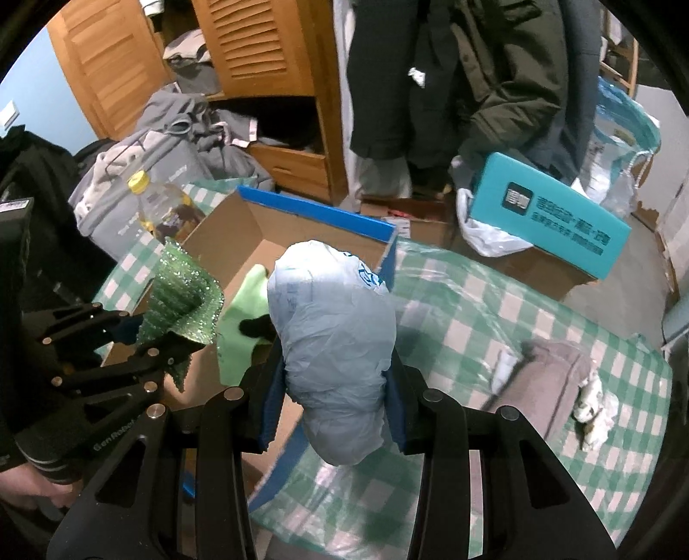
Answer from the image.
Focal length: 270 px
distance from camera to the surface at (x=225, y=478) (mm) = 43
distance from camera to the surface at (x=526, y=399) (mm) = 196
distance from camera to the surface at (x=249, y=197) (mm) = 331
distance from camera to the surface at (x=154, y=122) (mm) = 600
distance from camera to the surface at (x=366, y=475) (mm) = 216
distance from camera to the surface at (x=339, y=259) (mm) = 103
the surface at (x=257, y=142) depth (from camera) (mm) = 866
